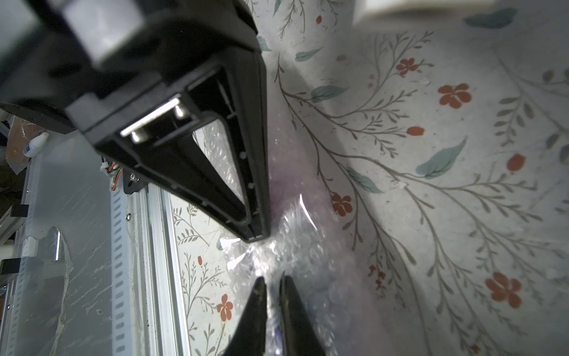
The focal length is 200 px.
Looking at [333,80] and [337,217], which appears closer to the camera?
[337,217]

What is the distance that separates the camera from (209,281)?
191 mm

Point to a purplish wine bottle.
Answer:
[288,182]

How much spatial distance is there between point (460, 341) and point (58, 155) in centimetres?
72.0

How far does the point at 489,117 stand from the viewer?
0.384 ft

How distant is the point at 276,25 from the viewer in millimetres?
213

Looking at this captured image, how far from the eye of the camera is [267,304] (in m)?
0.089

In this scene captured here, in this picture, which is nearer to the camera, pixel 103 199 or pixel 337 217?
pixel 337 217

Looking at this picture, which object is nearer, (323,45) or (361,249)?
(361,249)

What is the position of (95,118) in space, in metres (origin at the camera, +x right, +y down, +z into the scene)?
(-0.061, -0.018, 0.067)

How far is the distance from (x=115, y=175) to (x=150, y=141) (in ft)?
0.967

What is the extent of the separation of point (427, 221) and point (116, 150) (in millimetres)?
164

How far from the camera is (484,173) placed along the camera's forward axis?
11.4 cm

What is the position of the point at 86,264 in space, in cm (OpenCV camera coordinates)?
(-29.1, 12.9, 30.7)

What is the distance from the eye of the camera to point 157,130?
0.245ft

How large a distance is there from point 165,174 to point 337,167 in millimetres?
117

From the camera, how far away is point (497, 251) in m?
0.105

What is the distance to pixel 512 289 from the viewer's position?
10.1 cm
